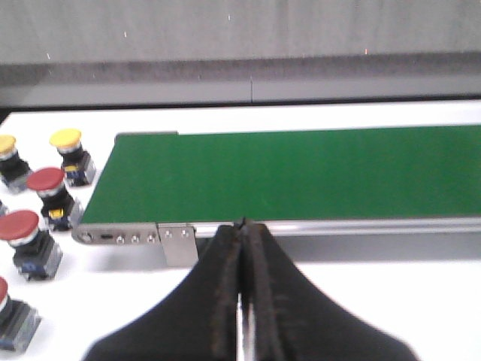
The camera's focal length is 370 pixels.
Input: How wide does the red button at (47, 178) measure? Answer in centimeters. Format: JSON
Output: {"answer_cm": 3.8}
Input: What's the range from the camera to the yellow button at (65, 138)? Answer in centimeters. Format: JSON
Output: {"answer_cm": 45.2}
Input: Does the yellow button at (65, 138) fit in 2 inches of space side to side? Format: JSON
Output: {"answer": true}
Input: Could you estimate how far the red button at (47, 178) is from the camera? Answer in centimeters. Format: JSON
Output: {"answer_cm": 39.5}
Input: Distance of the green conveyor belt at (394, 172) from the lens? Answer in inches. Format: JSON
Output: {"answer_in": 15.3}
